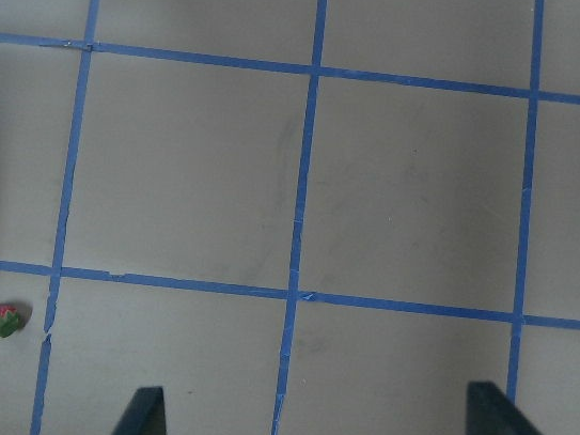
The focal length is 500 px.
Is the camera more than 40 cm away from the point at <459, 369>? Reply YES or NO. Answer: YES
What's the camera depth reading for the point at <158, 50>? Answer: The depth of the point at <158, 50> is 51.4 cm.
How far off is the point at <322, 5> from the point at <158, 50>? Answer: A straight line from the point at <158, 50> to the point at <322, 5> would be 17.8 cm long.
